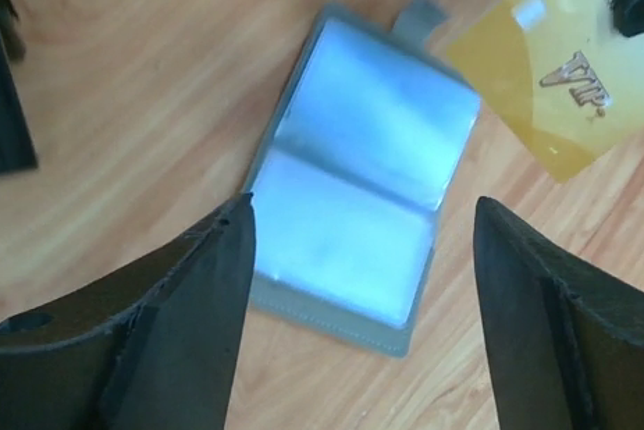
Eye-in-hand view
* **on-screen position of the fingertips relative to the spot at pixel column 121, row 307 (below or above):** Above
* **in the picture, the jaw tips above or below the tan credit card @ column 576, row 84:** Below
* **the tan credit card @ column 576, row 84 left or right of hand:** Right
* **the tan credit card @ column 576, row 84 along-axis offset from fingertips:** 0.053 m
